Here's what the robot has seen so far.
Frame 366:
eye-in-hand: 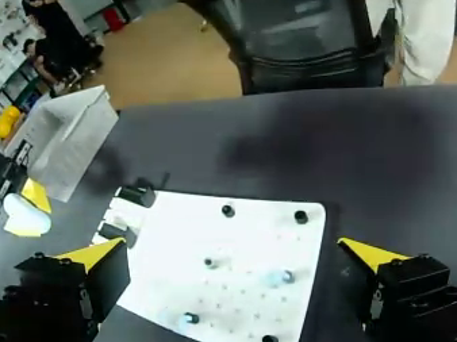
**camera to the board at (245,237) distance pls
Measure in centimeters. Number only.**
28.7

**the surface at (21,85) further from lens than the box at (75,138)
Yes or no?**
yes

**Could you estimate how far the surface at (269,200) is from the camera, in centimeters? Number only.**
31.0

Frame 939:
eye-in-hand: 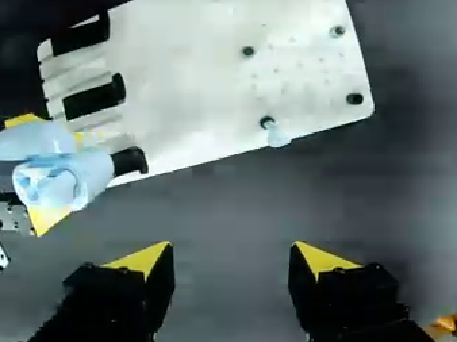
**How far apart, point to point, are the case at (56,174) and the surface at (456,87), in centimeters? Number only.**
35.1

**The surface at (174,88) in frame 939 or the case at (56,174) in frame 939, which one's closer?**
case at (56,174) in frame 939

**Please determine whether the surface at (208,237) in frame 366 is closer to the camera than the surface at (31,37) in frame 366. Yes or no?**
yes

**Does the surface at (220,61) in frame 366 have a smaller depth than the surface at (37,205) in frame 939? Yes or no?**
no

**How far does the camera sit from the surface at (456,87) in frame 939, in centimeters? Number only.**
22.6

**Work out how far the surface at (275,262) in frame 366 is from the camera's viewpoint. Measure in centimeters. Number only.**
25.8

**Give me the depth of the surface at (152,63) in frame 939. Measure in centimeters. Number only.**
22.6

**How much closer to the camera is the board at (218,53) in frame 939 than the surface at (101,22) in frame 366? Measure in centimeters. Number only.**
407.7

